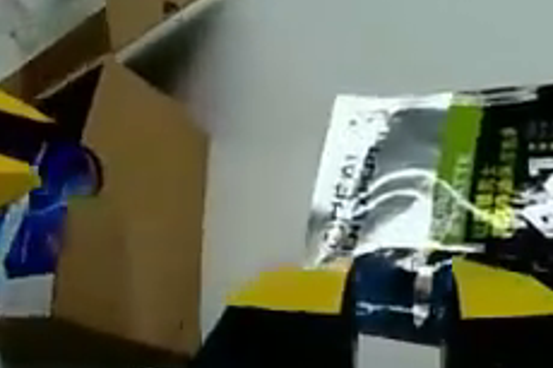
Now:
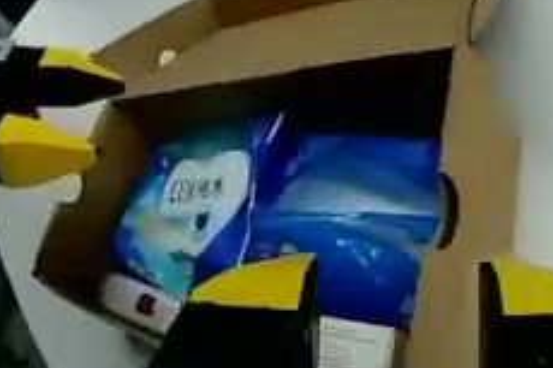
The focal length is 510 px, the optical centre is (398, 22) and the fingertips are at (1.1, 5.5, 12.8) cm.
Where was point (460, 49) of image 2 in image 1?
[107, 66]
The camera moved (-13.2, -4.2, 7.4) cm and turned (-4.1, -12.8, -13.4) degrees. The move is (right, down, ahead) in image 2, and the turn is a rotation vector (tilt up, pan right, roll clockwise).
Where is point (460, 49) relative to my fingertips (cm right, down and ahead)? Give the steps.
Same point in image 1: (107, 66)
Lens distortion: too large to triangulate
Depth: about 21.5 cm
Right of the camera = (x - centre x) * depth / focal length = (460 - 398) * 21.5 / 510 = 2.6 cm
Down from the camera = (y - centre y) * depth / focal length = (49 - 22) * 21.5 / 510 = 1.1 cm
From the fingertips = (right, down, depth) - fingertips = (2.6, 1.1, 21.5) - (1.1, 5.5, 12.8) = (1.5, -4.4, 8.7) cm
Between the fingers? no
